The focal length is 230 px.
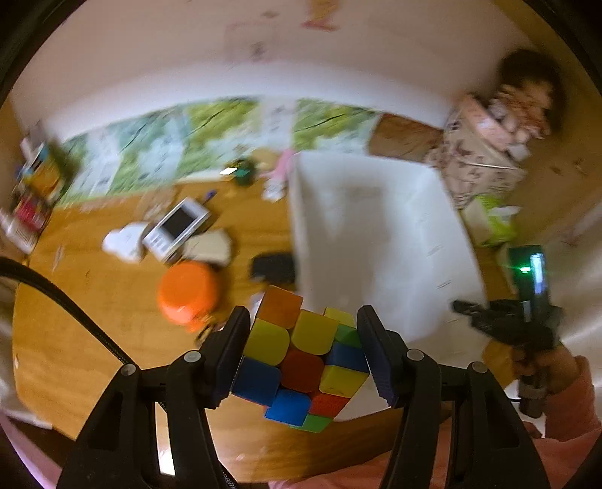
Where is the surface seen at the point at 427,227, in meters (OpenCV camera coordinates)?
(0.217, -0.042, 0.356)

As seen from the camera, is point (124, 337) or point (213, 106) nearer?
point (124, 337)

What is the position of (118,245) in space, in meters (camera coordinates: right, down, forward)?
(-0.265, -0.010, 0.260)

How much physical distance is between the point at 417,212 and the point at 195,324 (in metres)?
0.39

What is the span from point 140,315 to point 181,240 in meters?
0.12

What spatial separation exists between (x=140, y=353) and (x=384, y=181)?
42.6 centimetres

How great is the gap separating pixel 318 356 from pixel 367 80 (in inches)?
15.57

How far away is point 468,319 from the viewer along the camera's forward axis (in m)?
0.26

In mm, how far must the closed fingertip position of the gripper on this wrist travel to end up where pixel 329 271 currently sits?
180

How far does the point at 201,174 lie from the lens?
353 millimetres

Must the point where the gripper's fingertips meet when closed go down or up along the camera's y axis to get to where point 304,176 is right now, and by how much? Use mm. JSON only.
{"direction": "up", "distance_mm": 137}

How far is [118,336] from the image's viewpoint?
0.23 metres

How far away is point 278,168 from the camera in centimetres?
35.0

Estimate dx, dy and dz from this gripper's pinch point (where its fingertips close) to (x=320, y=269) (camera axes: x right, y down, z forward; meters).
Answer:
(0.026, -0.012, 0.176)

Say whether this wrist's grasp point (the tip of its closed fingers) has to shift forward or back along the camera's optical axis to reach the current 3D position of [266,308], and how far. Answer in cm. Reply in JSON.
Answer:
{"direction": "back", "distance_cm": 2.8}

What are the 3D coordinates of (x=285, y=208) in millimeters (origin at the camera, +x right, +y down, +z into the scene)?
(-24, -64, 345)

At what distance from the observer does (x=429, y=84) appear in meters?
0.29

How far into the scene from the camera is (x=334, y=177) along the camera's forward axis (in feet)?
1.02

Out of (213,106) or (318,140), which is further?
(318,140)

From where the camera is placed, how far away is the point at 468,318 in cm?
26.2

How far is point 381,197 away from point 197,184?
0.30 m

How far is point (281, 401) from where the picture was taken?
87 millimetres

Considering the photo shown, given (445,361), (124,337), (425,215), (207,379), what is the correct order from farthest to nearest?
(425,215) > (445,361) > (124,337) > (207,379)

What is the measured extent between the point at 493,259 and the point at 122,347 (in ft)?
2.24

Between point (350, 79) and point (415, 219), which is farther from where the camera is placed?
point (415, 219)

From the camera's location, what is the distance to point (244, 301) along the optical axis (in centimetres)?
27.8

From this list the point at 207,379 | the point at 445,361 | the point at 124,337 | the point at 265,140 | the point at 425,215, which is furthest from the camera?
the point at 265,140
